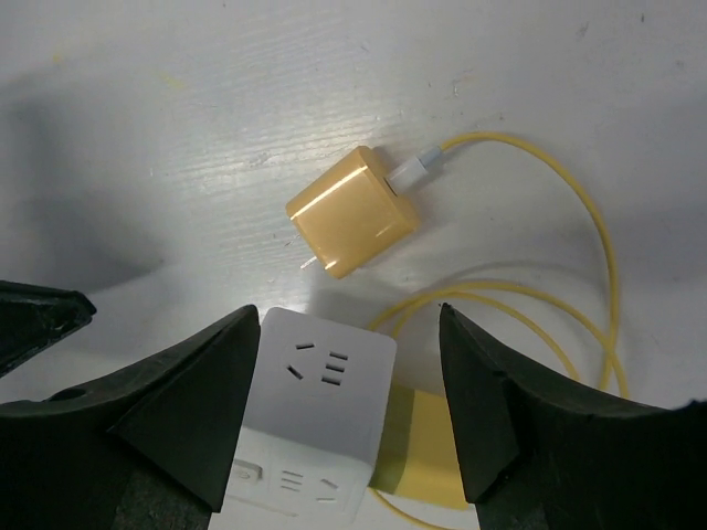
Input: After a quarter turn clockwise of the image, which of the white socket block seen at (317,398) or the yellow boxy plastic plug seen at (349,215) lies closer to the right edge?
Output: The yellow boxy plastic plug
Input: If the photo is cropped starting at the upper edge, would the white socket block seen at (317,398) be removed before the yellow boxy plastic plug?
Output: No
